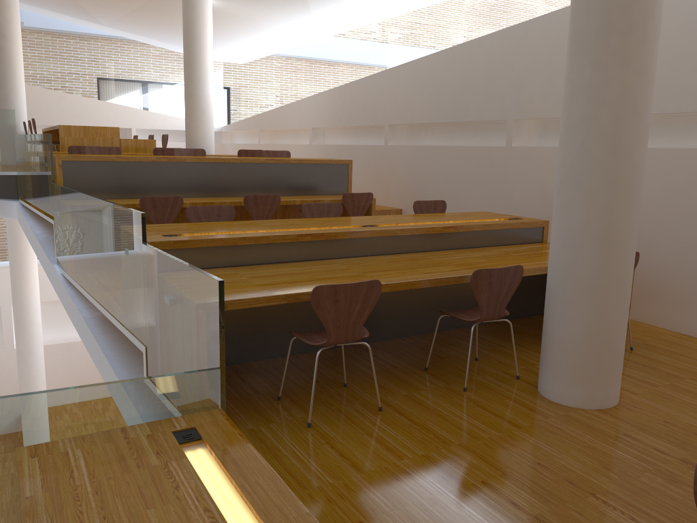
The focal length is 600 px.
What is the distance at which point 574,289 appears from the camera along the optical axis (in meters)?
3.11

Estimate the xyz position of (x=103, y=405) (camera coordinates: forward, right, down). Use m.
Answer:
(2.34, -0.95, 0.56)

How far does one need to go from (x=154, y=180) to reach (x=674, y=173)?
467 cm

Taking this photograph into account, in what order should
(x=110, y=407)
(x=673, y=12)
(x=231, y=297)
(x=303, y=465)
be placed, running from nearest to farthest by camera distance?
(x=110, y=407) < (x=303, y=465) < (x=231, y=297) < (x=673, y=12)

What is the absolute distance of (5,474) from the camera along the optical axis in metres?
2.23

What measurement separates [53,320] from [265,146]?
5938mm

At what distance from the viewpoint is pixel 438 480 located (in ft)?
8.04

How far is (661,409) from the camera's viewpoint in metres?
3.19

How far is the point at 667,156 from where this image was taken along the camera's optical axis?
4584 millimetres

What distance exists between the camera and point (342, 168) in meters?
7.11

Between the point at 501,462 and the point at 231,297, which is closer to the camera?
the point at 501,462

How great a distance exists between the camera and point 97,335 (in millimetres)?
4481

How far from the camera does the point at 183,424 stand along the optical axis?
2.38 m

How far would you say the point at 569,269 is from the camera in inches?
123

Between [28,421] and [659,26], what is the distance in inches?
128

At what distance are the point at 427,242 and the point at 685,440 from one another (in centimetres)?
207

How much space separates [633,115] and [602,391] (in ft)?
4.61

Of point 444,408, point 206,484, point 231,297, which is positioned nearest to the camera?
point 206,484

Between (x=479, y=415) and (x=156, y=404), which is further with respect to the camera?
(x=479, y=415)

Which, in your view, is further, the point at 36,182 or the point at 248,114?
the point at 248,114

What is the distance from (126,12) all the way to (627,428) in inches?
412

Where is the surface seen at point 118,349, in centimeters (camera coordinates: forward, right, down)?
(430, -164, 63)

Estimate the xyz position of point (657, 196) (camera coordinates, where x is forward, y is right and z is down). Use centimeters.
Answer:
(467, 240, -50)
